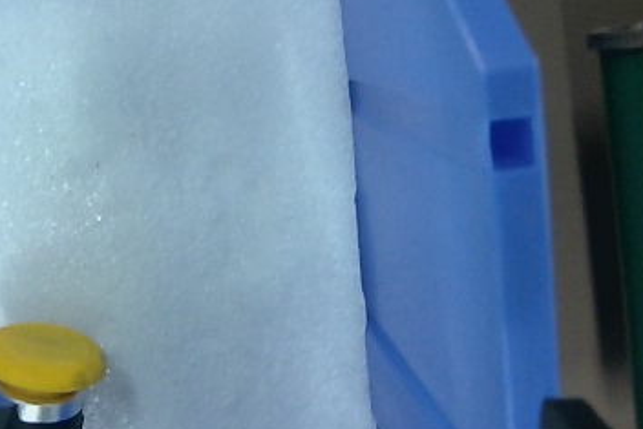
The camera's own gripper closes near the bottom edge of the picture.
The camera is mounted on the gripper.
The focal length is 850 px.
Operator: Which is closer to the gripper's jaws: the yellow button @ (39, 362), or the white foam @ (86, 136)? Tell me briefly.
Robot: The closer one is the yellow button.
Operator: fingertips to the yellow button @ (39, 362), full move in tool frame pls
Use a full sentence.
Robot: Move the gripper 6.2 cm to the left, 2.2 cm down and 8.2 cm forward.
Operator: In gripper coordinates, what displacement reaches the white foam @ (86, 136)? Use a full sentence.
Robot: You'd move 5.2 cm to the left, 4.0 cm up and 11.3 cm forward.
